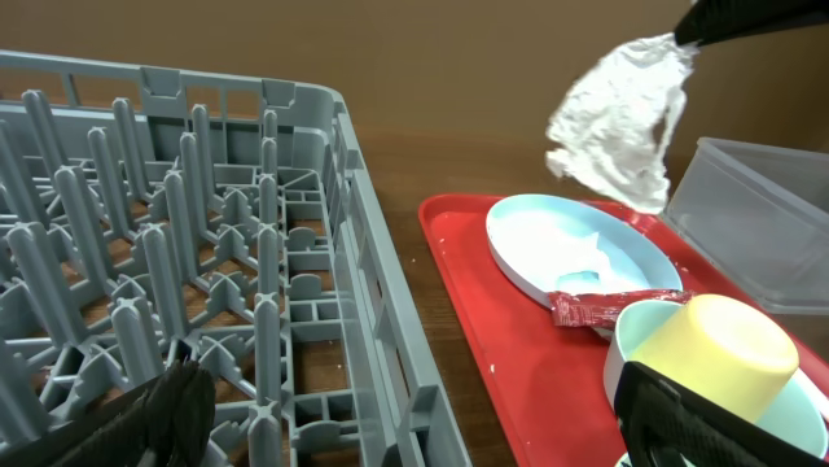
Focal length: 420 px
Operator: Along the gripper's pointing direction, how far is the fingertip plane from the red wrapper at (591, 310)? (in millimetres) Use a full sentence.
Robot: The remaining forward travel before the fingers are even with the red wrapper at (591, 310) is 189 mm.
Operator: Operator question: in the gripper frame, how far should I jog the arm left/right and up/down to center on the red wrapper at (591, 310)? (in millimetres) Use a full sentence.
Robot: The alignment correction needed for the red wrapper at (591, 310) in the gripper frame is 133 mm to the right and 119 mm down.
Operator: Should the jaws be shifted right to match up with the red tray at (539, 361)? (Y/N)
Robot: Y
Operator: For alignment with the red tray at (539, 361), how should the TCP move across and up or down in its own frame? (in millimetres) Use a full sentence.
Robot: The sideways and vertical offset from the gripper's axis to the red tray at (539, 361) is 89 mm to the right and 143 mm down.
